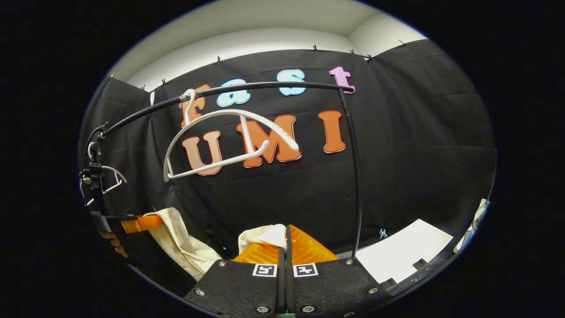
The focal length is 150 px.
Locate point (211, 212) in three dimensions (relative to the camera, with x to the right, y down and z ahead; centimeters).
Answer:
(-53.0, 41.8, 89.1)

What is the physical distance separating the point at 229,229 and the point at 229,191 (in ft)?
1.209

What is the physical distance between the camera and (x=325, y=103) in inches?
33.61

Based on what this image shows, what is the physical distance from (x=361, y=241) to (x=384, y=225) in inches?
11.67

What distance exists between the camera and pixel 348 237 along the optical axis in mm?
994

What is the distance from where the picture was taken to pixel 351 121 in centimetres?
36.0

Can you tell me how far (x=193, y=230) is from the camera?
85.2 centimetres

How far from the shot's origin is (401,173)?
2.858 ft

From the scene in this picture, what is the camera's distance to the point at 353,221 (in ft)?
3.181

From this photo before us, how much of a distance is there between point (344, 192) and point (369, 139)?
1.573ft

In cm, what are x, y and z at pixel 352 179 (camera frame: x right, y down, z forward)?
(49.8, 13.9, 91.9)

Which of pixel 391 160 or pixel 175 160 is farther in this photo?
pixel 391 160

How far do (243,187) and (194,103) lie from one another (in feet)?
2.533

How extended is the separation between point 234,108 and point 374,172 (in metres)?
1.136

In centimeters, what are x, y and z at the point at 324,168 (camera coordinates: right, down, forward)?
(26.8, 4.6, 89.9)

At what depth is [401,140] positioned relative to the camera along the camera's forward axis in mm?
830

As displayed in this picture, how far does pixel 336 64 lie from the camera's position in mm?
830

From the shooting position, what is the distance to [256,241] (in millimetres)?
104

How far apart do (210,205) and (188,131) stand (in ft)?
2.007

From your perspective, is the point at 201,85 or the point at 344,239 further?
the point at 344,239
